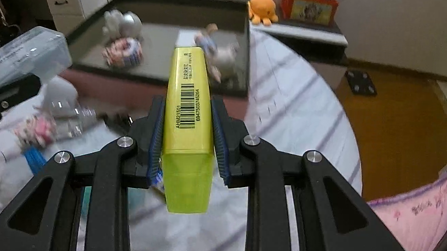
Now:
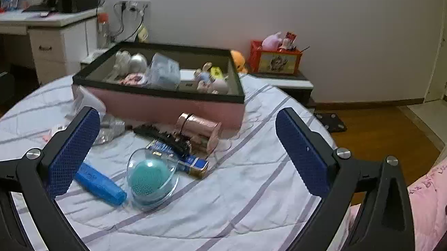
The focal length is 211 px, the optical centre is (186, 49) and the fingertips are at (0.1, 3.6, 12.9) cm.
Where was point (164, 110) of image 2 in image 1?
[141, 95]
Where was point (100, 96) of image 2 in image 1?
[72, 78]
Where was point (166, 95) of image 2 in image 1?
[143, 81]
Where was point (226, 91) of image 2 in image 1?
[230, 68]
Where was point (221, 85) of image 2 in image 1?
[225, 59]
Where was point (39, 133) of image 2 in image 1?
[15, 123]
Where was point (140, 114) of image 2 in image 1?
[117, 97]
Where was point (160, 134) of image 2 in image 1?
[130, 133]
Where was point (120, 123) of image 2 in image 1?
[90, 113]
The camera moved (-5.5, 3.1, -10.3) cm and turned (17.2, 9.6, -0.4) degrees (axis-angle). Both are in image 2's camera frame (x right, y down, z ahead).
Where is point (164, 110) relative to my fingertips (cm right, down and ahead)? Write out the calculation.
In image 1: (141, 95)
Lens distortion: small
Without the rotation = (141, 95) rotated by (-17.2, -9.6, 0.4) degrees = (93, 173)
Parallax in x = 93 - 164 = -71 px
Pixels from centre = 93 - 186 = -93 px
Depth = (focal length * move right - pixels from centre * move ahead) / parallax = (211 * (-5.5) - (-93) * (-10.3)) / (-71) = (-1160.5 - 957.9) / (-71) = -2118.4 / (-71) = 29.8 cm
Right of the camera ~ -3.2 cm
Down from the camera ~ 9.0 cm
Offset = (right, down, depth) - fingertips = (-3.2, 9.0, 29.8) - (0.1, 3.6, 12.9) = (-3.3, 5.4, 16.9) cm
Between the fingers? no
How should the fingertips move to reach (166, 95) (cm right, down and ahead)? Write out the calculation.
In image 1: (143, 81)
Lens distortion: small
Without the rotation = (143, 81) rotated by (-17.2, -9.6, 0.4) degrees = (97, 155)
Parallax in x = 97 - 166 = -69 px
Pixels from centre = 97 - 186 = -89 px
Depth = (focal length * move right - pixels from centre * move ahead) / parallax = (211 * (-5.5) - (-89) * (-10.3)) / (-69) = (-1160.5 - 916.7) / (-69) = -2077.2 / (-69) = 30.1 cm
Right of the camera = (x - centre x) * depth / focal length = (166 - 186) * 30.1 / 211 = -2.9 cm
Down from the camera = (y - centre y) * depth / focal length = (95 - 49) * 30.1 / 211 = 6.6 cm
Offset = (right, down, depth) - fingertips = (-2.9, 6.6, 30.1) - (0.1, 3.6, 12.9) = (-3.0, 3.0, 17.2) cm
Between the fingers? no
